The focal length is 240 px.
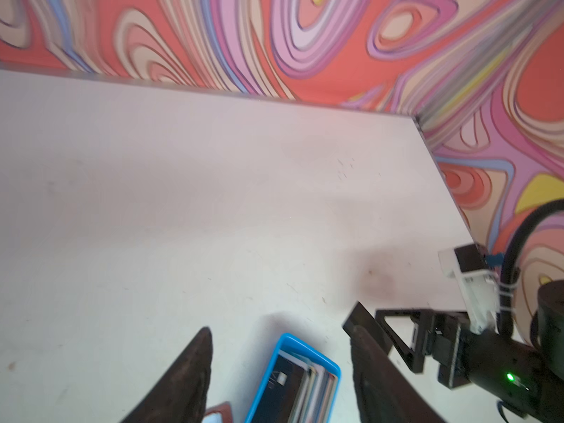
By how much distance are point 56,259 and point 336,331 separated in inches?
15.59

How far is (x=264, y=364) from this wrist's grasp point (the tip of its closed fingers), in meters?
0.271

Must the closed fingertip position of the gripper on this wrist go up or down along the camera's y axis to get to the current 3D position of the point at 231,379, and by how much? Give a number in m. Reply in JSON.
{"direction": "down", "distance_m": 0.151}

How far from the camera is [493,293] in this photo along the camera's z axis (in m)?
0.255

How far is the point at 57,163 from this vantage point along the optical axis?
0.347 metres

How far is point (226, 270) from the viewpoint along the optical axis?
1.176 feet

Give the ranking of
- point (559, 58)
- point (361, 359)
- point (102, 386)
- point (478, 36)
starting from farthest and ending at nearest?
point (478, 36), point (559, 58), point (102, 386), point (361, 359)

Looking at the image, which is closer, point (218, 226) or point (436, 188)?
point (218, 226)

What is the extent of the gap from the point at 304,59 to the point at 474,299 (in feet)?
1.651

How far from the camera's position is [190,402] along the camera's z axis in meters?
0.074

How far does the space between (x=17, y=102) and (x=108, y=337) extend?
0.372m

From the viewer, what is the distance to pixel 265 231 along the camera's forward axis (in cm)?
40.4

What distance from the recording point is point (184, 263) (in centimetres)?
34.4

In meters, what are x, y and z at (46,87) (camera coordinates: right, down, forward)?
(-0.393, -0.194, 0.390)

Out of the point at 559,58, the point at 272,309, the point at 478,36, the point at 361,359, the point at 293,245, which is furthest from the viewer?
the point at 478,36

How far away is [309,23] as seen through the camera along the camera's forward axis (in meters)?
0.457

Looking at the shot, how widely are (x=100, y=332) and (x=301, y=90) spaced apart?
0.575m

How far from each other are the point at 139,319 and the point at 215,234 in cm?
14.2

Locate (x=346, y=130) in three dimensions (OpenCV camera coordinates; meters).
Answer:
(0.159, -0.186, 0.581)

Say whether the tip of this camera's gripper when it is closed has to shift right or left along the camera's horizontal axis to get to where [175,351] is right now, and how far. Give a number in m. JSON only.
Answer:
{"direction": "left", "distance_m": 0.133}

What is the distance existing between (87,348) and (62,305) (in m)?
0.058

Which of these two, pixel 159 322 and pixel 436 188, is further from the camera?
pixel 436 188

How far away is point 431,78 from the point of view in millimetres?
633

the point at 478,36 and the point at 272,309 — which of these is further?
the point at 478,36

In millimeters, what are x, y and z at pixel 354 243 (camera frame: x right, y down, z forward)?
(138, 56, 450)

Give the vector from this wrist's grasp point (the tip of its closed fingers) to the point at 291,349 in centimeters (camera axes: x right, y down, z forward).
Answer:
(1.3, 12.2, 22.0)

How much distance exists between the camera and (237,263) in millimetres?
367
